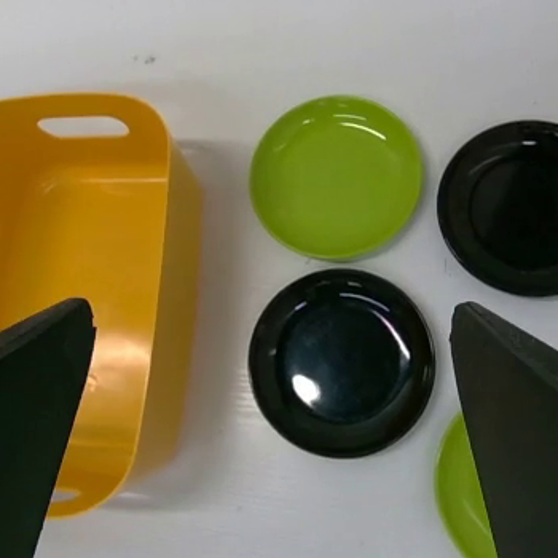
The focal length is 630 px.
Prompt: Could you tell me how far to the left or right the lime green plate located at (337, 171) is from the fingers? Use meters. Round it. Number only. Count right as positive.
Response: 0.04

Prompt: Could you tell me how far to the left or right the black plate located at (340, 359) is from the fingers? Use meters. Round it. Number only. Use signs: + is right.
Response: 0.04

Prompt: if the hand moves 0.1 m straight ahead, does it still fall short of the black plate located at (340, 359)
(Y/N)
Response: Y.

